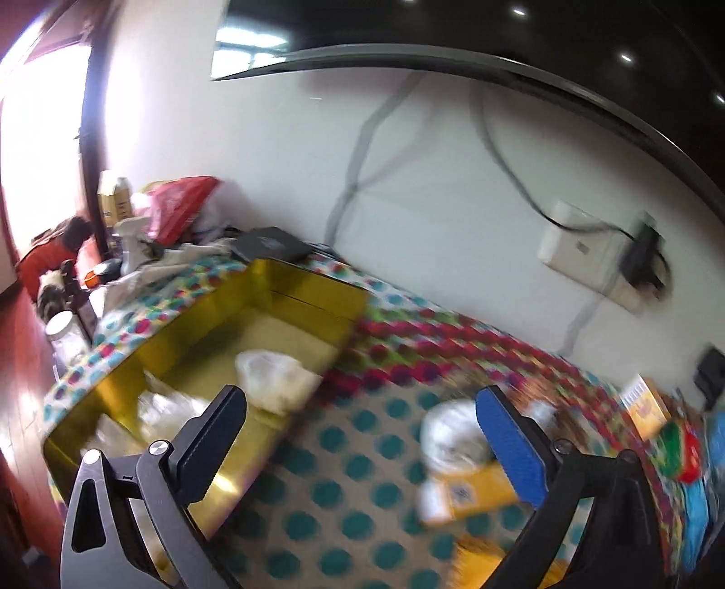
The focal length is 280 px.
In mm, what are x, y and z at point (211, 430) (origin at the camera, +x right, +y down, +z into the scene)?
(-49, 40, 76)

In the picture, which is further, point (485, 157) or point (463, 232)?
point (463, 232)

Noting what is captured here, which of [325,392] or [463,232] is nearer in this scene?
[325,392]

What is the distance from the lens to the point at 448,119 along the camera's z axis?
272mm

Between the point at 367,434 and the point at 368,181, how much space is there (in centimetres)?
32.2

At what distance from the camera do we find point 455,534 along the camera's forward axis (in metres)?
0.153

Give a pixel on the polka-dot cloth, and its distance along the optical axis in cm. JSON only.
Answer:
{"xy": [354, 453], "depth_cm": 20.8}

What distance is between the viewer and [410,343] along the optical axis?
12.84 inches

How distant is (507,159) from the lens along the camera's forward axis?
0.263 meters

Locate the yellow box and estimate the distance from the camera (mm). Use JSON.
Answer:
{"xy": [467, 494], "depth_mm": 141}

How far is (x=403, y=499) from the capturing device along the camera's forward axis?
179 mm

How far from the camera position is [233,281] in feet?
0.966

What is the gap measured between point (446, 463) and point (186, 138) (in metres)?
0.806

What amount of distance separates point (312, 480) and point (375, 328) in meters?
0.197

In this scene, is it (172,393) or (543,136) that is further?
(543,136)

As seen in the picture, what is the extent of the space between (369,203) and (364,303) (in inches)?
7.00

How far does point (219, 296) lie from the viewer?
0.923 feet

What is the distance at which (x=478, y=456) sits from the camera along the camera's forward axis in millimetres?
166

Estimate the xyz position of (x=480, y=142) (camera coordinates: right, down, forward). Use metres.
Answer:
(0.142, -0.198, 0.269)
